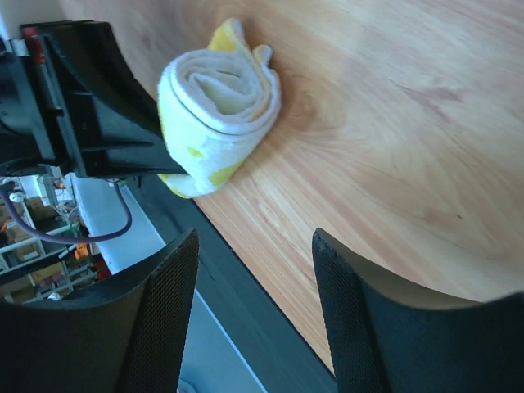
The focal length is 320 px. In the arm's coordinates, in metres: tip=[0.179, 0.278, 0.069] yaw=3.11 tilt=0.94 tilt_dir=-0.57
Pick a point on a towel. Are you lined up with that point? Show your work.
Towel: at (219, 90)
Going straight down, the gripper lands at: (334, 201)
Error right in the picture ≈ -0.049 m
Error up in the picture ≈ 0.061 m
Picture right, in the arm's axes = (cos(yaw), sin(yaw)) = (cos(3.11), sin(3.11)) = (-1.000, 0.032)
Picture up, in the arm's axes = (-sin(yaw), cos(yaw)) = (-0.032, -1.000)
Move = error right × picture right + error up × picture up = -0.049 × (-1.000, 0.032) + 0.061 × (-0.032, -1.000) = (0.047, -0.063) m
Target = tip + move = (0.179, 0.278) + (0.047, -0.063) = (0.226, 0.215) m
Distance to move = √(0.047² + (-0.063)²) = 0.079 m
Lined up (within 0.02 m)? 0.079 ≥ 0.02, so no
